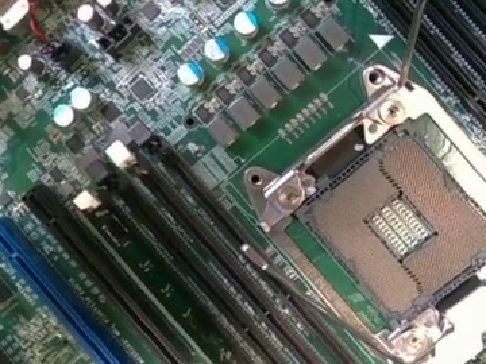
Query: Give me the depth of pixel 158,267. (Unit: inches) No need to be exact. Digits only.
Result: 8
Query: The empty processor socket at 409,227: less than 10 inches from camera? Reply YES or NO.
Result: YES
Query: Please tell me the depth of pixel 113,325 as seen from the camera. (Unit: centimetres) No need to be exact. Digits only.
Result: 21
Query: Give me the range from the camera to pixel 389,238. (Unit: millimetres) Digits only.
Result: 203
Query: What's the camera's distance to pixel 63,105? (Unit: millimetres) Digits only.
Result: 193
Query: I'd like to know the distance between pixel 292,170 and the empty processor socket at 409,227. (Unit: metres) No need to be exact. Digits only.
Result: 0.05
